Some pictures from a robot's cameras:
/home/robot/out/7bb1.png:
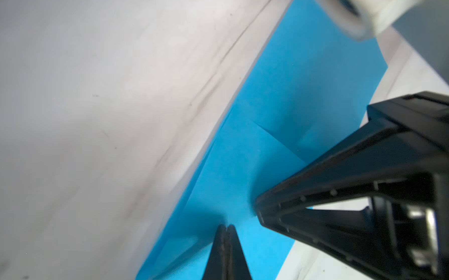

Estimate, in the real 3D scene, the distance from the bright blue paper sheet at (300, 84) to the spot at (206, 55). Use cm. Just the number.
6.5

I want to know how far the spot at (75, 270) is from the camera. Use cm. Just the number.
7.7

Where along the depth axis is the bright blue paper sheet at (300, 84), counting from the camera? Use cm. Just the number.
11.0

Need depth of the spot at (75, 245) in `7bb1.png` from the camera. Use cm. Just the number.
7.6

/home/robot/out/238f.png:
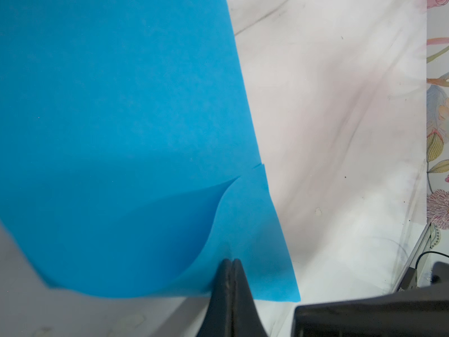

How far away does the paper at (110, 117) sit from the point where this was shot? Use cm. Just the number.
6.4

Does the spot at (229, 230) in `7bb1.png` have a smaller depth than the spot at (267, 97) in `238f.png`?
Yes.

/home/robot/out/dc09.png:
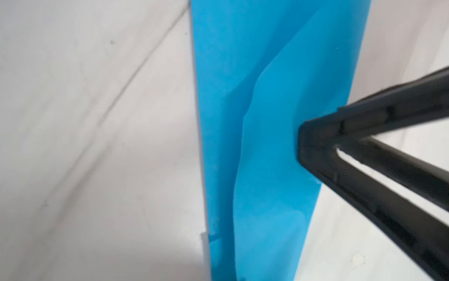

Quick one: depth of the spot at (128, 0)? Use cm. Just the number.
8.2

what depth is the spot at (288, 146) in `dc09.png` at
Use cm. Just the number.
10.1

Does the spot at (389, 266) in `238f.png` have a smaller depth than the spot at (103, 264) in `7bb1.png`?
No.

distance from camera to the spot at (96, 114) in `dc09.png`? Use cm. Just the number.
7.8

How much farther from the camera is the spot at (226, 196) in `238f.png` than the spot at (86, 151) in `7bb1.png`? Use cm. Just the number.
2.3

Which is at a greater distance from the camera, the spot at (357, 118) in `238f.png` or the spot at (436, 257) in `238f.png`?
spot at (436, 257) in `238f.png`

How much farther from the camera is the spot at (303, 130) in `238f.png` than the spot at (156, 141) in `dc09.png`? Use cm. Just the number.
4.8

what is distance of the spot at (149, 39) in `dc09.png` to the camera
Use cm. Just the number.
8.4

